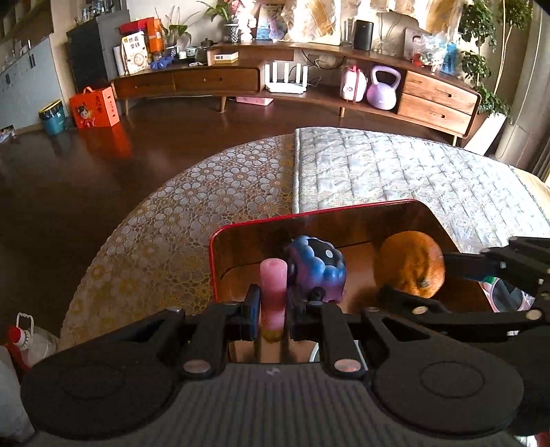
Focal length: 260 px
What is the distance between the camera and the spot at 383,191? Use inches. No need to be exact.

12

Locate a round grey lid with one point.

Not found

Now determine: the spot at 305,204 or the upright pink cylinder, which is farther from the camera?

spot at 305,204

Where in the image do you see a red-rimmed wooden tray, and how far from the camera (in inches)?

309,215, 7 in

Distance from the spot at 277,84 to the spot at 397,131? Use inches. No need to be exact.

33

